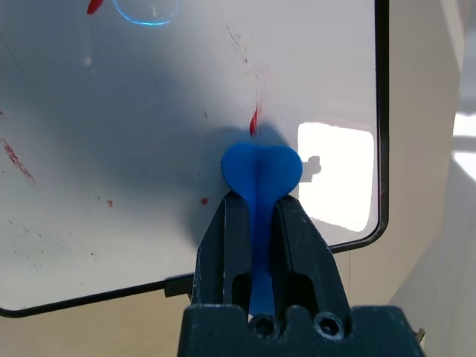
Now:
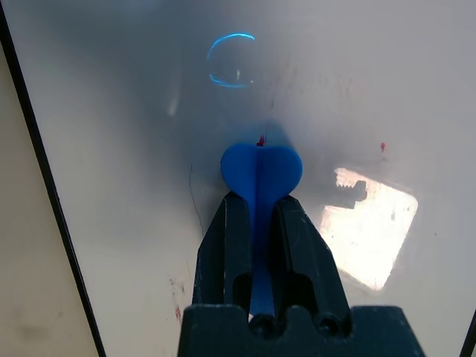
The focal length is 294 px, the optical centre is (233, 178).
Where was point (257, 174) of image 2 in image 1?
moved
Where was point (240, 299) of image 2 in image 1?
on the gripper
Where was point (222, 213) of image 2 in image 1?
on the gripper
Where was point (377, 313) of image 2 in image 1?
on the gripper
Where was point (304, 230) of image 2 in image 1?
on the gripper
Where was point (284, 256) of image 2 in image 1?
on the gripper
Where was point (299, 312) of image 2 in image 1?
on the gripper
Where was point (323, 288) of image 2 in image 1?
on the gripper
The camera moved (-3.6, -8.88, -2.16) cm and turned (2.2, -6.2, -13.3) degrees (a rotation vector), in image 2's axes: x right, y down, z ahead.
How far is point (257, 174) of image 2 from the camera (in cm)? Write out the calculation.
In image 1: it moved, so can't triangulate
Depth ≈ 10.6 cm
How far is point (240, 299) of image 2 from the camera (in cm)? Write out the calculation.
In image 1: it moves with the camera, so can't triangulate
Depth ≈ 7.6 cm
